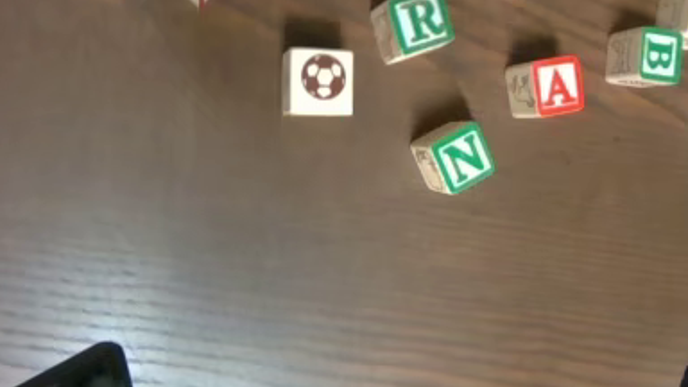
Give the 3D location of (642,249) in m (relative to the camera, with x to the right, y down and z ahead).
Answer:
(0.195, 0.037, 0.363)

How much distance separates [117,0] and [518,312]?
27.4 cm

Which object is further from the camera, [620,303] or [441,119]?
[620,303]

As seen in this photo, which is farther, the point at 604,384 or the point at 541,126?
the point at 604,384

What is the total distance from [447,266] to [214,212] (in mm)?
132

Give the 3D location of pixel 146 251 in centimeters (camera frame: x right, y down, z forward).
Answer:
(-9.5, 2.8, 29.4)

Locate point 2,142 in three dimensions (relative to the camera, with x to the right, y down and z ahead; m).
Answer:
(-0.152, -0.023, 0.275)

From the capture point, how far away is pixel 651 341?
372mm

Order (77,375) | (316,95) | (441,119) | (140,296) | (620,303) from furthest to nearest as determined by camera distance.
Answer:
(620,303)
(441,119)
(140,296)
(316,95)
(77,375)

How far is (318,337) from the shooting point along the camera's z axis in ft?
1.045

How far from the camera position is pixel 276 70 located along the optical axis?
0.299 m

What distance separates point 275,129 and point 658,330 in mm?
284

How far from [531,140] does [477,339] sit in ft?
0.401

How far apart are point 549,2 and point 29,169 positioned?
0.942 ft

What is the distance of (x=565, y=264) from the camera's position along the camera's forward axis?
0.350 meters

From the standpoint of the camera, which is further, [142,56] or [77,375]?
[142,56]

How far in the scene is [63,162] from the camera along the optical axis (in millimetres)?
281

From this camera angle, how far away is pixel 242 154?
30.0 centimetres

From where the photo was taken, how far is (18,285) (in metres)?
0.283

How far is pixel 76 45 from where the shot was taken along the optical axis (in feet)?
0.910

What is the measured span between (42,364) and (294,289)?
0.397 ft

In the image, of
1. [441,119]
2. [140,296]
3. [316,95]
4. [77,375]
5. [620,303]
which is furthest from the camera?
[620,303]

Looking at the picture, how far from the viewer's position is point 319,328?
0.318 meters
